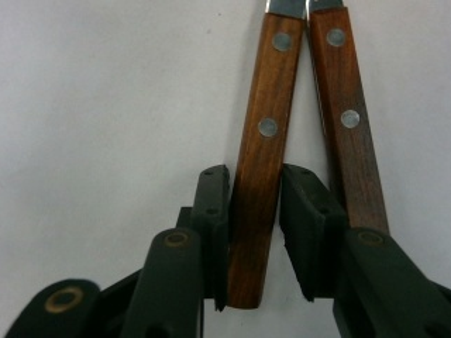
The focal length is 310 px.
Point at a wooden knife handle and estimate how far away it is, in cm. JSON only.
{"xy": [255, 193], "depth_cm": 9.0}
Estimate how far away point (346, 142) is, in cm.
9.8
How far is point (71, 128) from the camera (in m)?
0.11
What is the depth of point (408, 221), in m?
0.11
